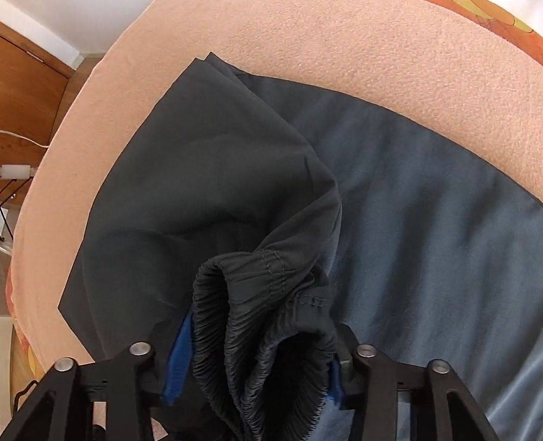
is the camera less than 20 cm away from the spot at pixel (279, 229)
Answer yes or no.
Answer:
yes
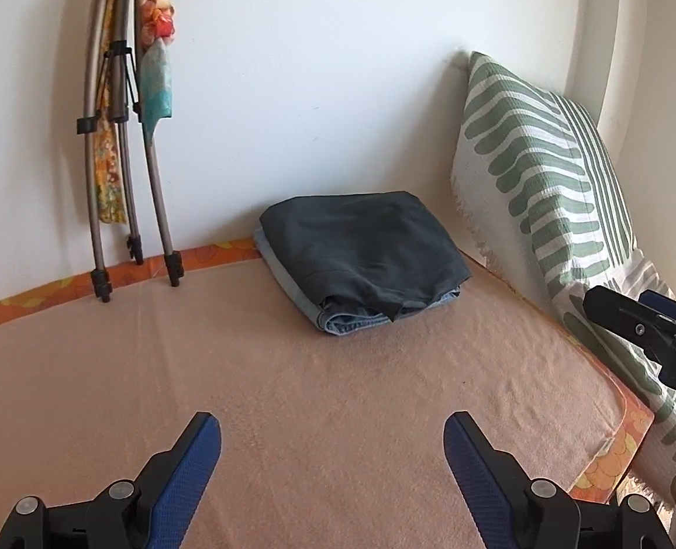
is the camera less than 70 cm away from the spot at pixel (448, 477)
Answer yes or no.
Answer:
yes
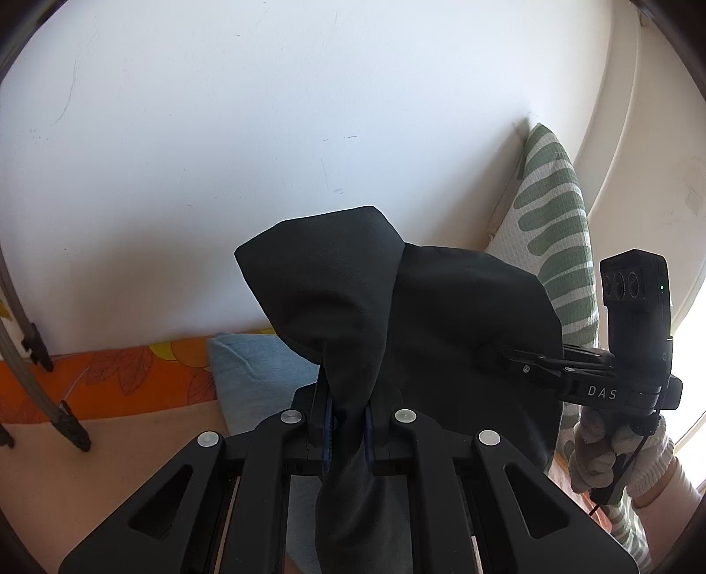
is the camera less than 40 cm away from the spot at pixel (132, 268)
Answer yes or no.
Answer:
yes
